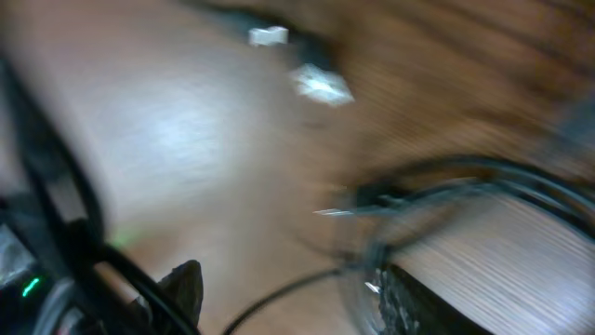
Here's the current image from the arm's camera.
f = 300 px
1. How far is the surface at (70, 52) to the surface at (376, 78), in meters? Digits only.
0.235
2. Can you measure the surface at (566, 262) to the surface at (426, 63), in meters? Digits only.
0.090
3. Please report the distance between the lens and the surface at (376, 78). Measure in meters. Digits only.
0.125
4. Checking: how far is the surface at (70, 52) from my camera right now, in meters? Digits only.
0.228
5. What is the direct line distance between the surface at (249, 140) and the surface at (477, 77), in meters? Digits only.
0.109
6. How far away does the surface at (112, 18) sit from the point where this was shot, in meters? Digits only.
0.194
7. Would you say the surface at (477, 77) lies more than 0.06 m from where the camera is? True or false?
true
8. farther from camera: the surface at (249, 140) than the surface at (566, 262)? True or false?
true
